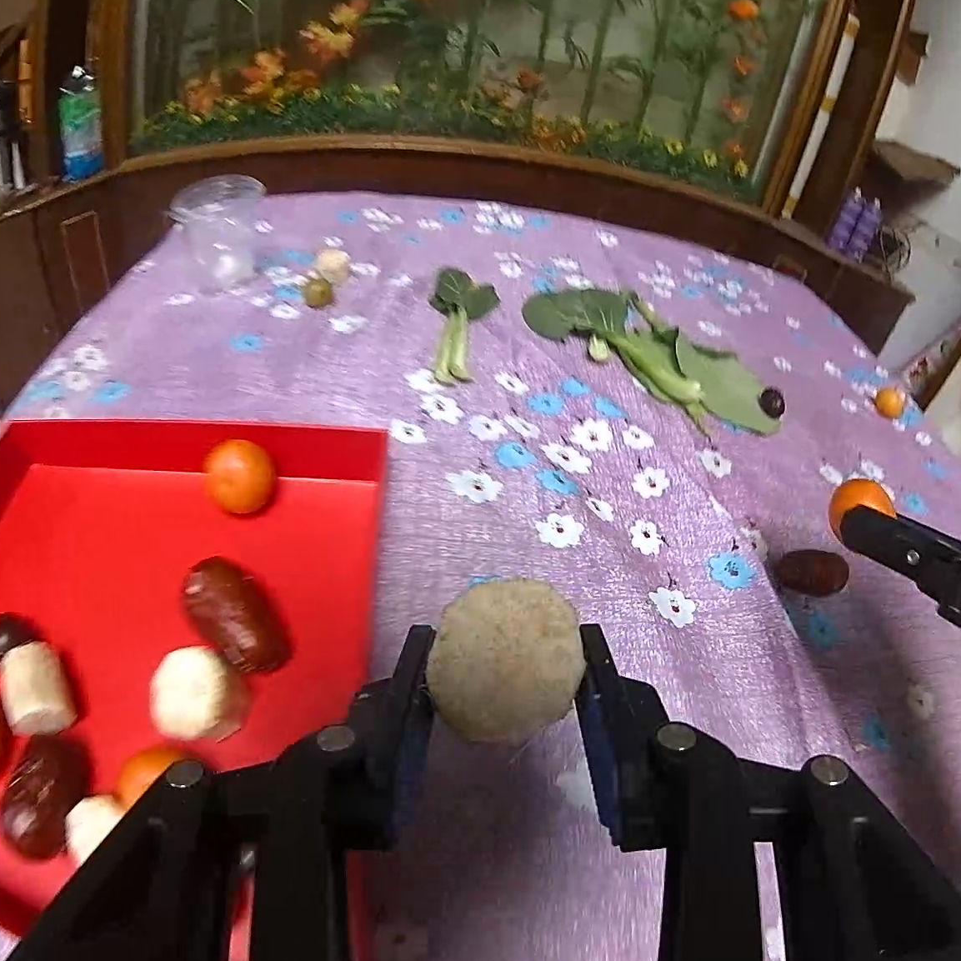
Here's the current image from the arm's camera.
Question: Would the horizontal pixel coordinate of the centre be larger than that of the red tray at (79, 528)?
A: yes B: no
Answer: A

Question: If the photo were a map with north at the top, would the pale rough ball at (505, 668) be south of the orange fruit at (857, 491)?
A: no B: yes
Answer: B

Question: If the pale rough ball is handed over to where the orange fruit at (857, 491) sits, which way does it travel in the image, left or right?
A: right B: left
Answer: A

Question: To get the red tray at (79, 528) centred in the shot as soon as possible, should the camera turn right or left?
A: left B: right
Answer: A

Question: To swap the places of the orange fruit at (857, 491) and the brown date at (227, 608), which way in the image must the brown date move, right or left?
A: right B: left
Answer: A

